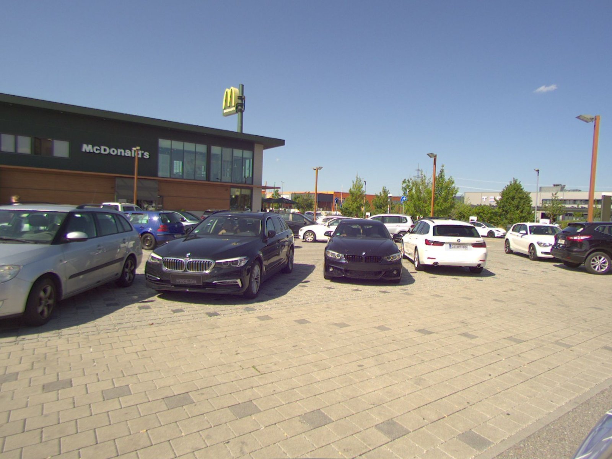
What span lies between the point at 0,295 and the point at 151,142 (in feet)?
118

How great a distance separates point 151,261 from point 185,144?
3568 centimetres

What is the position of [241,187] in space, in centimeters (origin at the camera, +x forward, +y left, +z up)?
(4249, 719, 453)

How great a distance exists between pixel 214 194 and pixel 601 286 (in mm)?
36342

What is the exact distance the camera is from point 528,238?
1524cm

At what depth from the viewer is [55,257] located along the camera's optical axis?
16.6ft

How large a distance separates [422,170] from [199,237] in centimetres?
2585

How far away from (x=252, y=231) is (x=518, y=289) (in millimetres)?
5950

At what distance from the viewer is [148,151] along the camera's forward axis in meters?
37.0

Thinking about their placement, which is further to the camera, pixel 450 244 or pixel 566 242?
pixel 566 242

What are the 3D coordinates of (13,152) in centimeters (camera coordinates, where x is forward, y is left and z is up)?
(3150, 2389, 606)

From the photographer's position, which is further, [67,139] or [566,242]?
[67,139]

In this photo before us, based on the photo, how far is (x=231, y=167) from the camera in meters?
41.8

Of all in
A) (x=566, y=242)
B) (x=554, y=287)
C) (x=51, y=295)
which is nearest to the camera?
(x=51, y=295)

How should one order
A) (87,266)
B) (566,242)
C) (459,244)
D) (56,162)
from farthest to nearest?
(56,162)
(566,242)
(459,244)
(87,266)

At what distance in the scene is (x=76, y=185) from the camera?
33.9 metres

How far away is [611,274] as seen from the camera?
1108 centimetres

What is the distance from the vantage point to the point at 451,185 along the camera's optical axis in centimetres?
2798

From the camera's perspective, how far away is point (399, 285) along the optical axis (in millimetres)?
8271

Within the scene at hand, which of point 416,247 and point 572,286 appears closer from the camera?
point 572,286

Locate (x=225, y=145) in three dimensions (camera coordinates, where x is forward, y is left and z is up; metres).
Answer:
(41.22, 8.75, 8.70)

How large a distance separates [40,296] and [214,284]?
229cm

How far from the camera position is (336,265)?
8.27 metres
